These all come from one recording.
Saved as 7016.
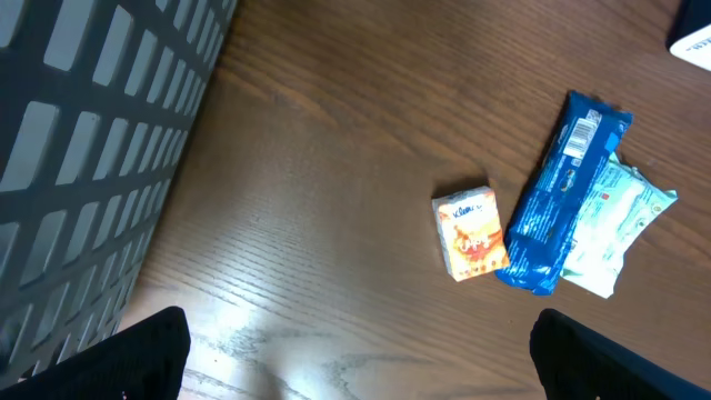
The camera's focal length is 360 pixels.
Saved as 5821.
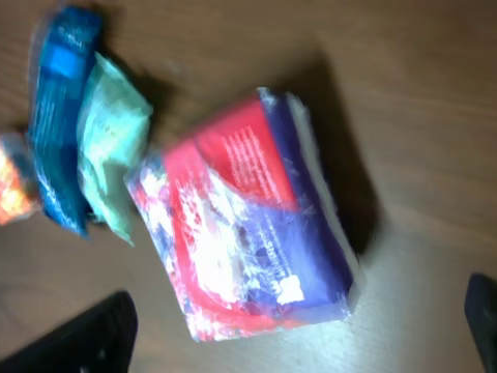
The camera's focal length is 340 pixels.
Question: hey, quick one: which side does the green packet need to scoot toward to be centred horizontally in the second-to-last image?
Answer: left

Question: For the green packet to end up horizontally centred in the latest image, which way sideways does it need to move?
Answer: right

